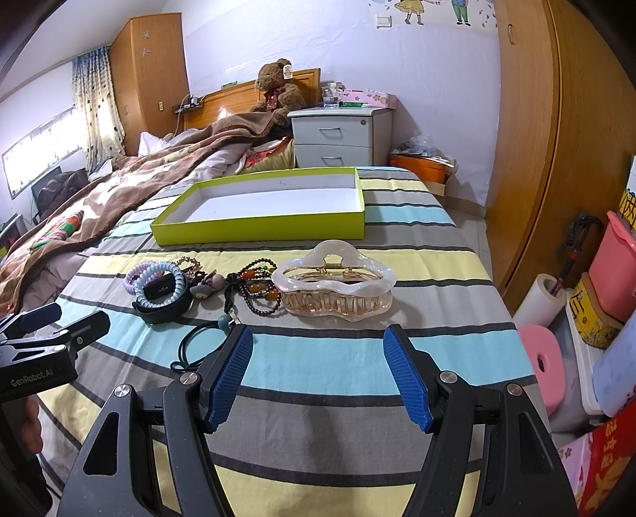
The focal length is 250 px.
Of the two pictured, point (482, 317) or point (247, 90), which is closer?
point (482, 317)

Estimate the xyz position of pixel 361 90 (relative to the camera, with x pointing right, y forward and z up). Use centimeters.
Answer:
(24.9, 106.4, 96.3)

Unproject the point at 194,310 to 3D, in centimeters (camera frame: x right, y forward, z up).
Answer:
(-11.0, 19.9, -3.9)

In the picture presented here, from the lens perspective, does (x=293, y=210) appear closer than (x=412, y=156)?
Yes

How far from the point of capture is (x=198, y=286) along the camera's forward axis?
0.643 feet

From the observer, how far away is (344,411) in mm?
128

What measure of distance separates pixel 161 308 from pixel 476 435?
0.841ft

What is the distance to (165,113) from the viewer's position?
1605mm

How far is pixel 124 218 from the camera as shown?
544 mm

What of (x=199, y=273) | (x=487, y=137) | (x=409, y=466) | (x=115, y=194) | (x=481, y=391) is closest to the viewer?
(x=481, y=391)

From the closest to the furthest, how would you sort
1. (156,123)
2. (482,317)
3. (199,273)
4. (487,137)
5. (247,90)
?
(482,317) < (199,273) < (487,137) < (247,90) < (156,123)

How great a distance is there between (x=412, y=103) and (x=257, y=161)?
0.924m

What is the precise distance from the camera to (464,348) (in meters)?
0.148

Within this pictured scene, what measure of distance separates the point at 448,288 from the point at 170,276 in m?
0.265

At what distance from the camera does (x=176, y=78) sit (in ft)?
4.967

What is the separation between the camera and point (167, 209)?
31.2cm

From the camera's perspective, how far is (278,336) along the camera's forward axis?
0.175 meters

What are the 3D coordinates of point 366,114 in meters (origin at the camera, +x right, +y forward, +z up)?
(0.207, 0.847, 0.623)

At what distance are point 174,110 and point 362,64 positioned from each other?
5.664 feet

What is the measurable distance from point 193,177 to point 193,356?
733mm

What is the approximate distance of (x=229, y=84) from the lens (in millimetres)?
1476

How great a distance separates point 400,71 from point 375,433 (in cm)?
153.8

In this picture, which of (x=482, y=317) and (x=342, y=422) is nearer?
(x=342, y=422)
